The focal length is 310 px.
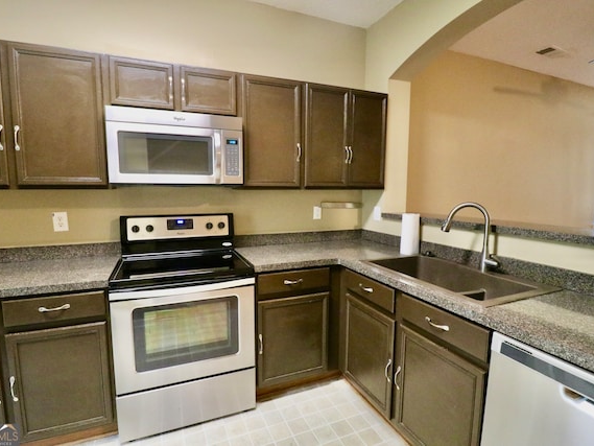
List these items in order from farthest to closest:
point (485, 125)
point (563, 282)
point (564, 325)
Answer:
point (485, 125) → point (563, 282) → point (564, 325)

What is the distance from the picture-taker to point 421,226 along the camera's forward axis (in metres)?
2.14

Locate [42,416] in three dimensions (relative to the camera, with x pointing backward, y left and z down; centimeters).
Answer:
(-147, 126, 95)

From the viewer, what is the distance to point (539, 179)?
379cm

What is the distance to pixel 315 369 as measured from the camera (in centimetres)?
206

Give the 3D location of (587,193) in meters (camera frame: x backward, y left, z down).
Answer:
(-4.40, -4.03, -0.41)

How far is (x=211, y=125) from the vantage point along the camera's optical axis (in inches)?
70.7

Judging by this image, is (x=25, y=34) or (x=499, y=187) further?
(x=499, y=187)

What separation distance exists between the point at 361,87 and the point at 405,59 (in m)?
0.49

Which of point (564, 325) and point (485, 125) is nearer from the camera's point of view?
point (564, 325)

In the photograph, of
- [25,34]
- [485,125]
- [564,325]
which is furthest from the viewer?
[485,125]

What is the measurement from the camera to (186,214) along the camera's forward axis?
207cm

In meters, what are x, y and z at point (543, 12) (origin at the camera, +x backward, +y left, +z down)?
(-2.32, -1.81, -1.56)

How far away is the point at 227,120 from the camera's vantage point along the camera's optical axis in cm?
183

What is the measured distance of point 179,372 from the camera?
165 cm

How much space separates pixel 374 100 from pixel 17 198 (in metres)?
2.45

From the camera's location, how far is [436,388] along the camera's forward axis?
138cm

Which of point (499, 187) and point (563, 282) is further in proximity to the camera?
point (499, 187)

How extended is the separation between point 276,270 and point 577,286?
1.42 m

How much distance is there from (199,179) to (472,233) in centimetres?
163

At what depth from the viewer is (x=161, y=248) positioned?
1978 mm

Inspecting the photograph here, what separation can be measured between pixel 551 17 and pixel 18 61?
354 cm

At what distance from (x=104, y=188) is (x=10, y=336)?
33.1 inches
